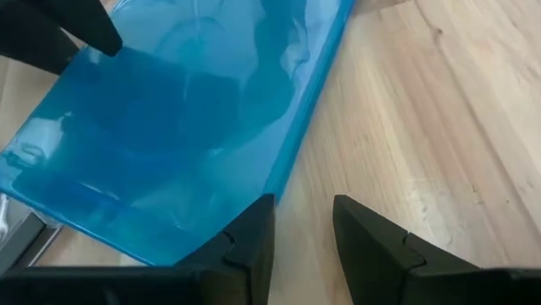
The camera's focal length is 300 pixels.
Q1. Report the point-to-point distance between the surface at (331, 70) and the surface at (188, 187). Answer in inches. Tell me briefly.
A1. 3.5 in or so.

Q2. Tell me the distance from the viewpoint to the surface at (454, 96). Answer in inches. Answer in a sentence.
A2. I'd say 5.0 in.

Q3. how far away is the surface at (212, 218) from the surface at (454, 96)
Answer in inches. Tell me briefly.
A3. About 4.6 in.

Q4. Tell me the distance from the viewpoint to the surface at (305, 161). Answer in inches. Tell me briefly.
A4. Looks like 5.2 in.

